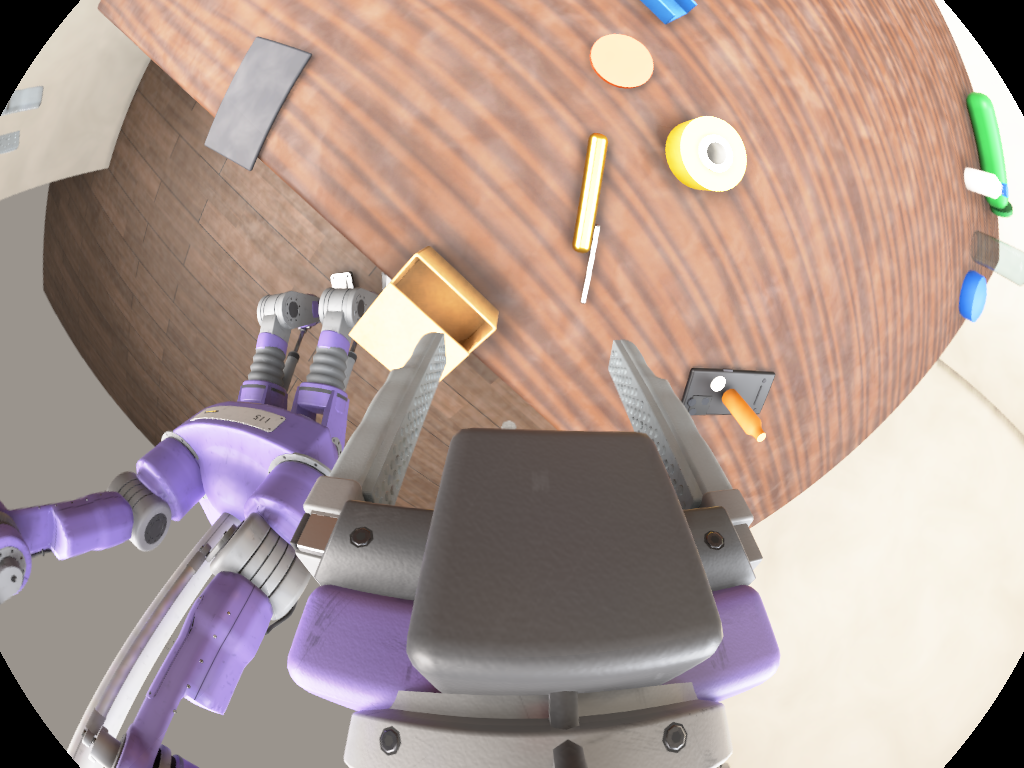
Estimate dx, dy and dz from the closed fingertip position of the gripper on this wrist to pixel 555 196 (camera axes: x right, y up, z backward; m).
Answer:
(0.036, 0.175, -0.150)

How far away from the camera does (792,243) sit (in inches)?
12.53

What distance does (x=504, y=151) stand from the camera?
0.294 m

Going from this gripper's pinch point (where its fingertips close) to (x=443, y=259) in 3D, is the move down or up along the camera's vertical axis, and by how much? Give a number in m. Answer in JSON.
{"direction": "up", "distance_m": 0.116}

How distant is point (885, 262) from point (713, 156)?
39.8 cm

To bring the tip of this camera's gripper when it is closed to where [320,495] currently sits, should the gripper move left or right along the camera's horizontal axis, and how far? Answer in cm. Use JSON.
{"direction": "left", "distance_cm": 5.4}

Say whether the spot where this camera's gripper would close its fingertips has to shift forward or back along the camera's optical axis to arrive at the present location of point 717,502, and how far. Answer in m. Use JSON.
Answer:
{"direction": "back", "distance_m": 0.094}

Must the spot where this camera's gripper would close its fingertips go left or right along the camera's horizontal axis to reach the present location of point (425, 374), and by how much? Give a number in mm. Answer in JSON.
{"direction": "left", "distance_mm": 41}

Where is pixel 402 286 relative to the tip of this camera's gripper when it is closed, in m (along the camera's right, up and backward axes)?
(-0.131, 0.093, -0.200)

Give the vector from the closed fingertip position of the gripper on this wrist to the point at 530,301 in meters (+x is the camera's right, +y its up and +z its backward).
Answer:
(0.012, 0.076, -0.211)

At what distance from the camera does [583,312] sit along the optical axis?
0.384 meters

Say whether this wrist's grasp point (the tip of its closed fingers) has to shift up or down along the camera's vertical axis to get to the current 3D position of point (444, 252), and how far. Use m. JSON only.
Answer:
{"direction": "up", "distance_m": 0.125}

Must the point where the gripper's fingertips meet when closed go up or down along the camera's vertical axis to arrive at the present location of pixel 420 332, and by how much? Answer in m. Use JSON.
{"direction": "up", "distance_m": 0.036}

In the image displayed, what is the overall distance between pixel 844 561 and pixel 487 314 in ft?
5.336

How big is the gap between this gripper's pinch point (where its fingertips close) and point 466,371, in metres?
1.134

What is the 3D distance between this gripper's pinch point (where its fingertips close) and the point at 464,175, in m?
0.247

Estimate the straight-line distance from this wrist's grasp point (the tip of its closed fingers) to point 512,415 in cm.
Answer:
122.9

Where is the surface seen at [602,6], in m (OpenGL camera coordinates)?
(0.093, 0.390, -0.197)

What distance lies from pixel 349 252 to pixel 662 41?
110.6cm

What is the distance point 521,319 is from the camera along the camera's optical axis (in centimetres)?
39.0
